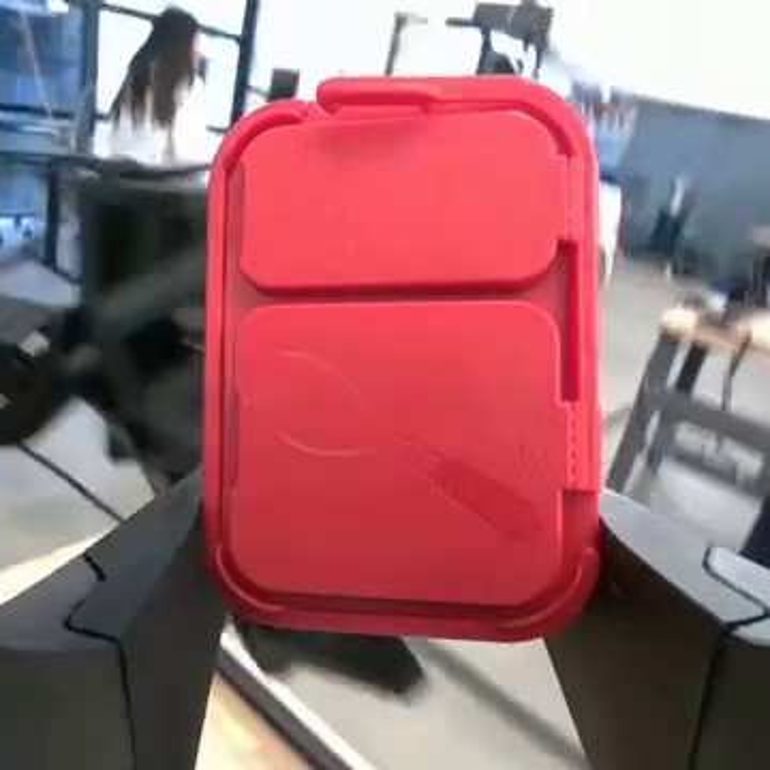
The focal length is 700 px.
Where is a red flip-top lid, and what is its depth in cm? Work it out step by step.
Pixel: (403, 469)
Endpoints: (402, 80), (402, 634)
Apparent size = 634 - 80 = 554 px
Actual size ≈ 6.6 cm
Depth = focal length · actual size / apparent size = 700 · 6.6 / 554 = 8.3 cm
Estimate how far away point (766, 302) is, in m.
3.127
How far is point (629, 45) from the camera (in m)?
4.032
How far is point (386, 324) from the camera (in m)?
0.083
